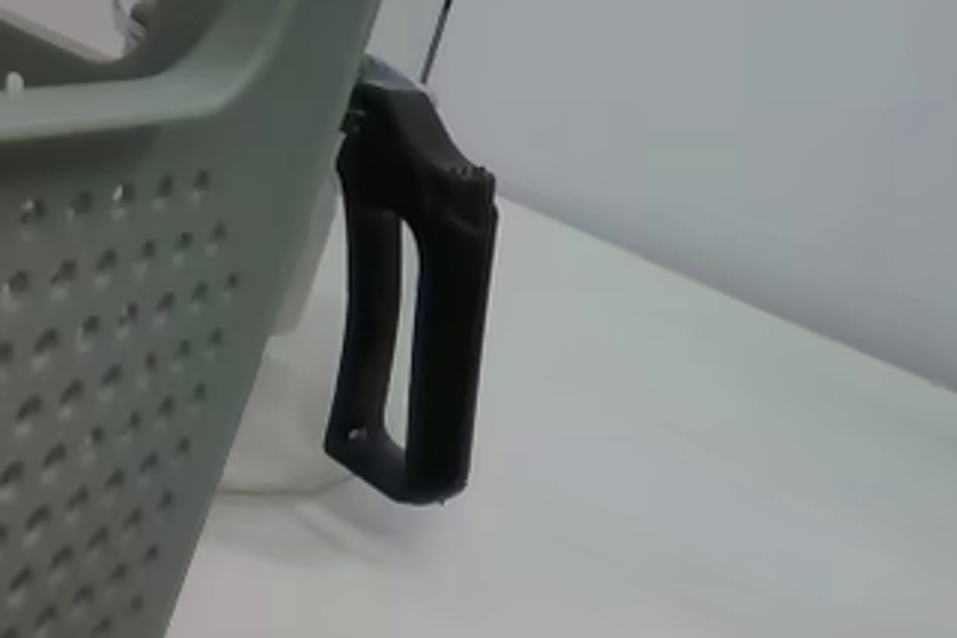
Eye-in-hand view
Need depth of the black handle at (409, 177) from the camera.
Approx. 18.5 inches.
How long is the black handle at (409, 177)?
Approx. 4.3 inches.
